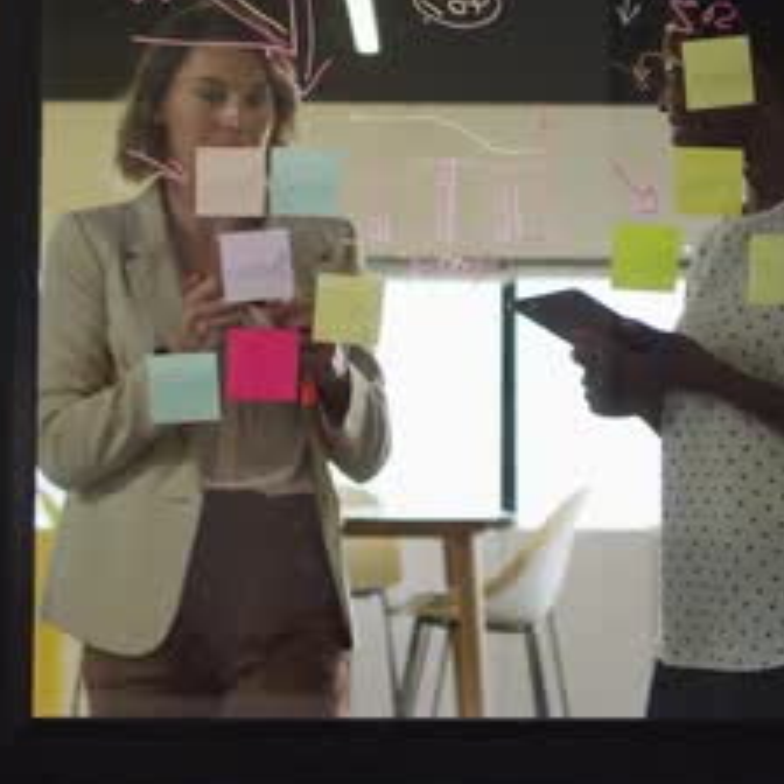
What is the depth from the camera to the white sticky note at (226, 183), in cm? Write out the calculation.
Opposite edges: (193, 183), (268, 183)
Actual size across the line of sight ≈ 9.0 cm
Apparent size = 268 - 193 = 75 px
Focal length ≈ 1860 px
Depth = focal length · actual size / apparent size = 1860 · 9.0 / 75 = 223.2 cm
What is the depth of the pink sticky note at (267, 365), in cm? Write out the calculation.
Opposite edges: (223, 365), (301, 365)
Actual size across the line of sight ≈ 9.4 cm
Apparent size = 301 - 223 = 78 px
Depth = focal length · actual size / apparent size = 1860 · 9.4 / 78 = 224.2 cm
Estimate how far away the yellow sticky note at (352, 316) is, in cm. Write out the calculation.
Opposite edges: (348, 273), (348, 346)
Actual size across the line of sight ≈ 8.8 cm
Apparent size = 346 - 273 = 73 px
Depth = focal length · actual size / apparent size = 1860 · 8.8 / 73 = 224.2 cm
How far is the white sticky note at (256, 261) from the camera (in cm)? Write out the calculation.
Opposite edges: (219, 266), (293, 266)
Actual size across the line of sight ≈ 8.9 cm
Apparent size = 293 - 219 = 74 px
Depth = focal length · actual size / apparent size = 1860 · 8.9 / 74 = 223.7 cm
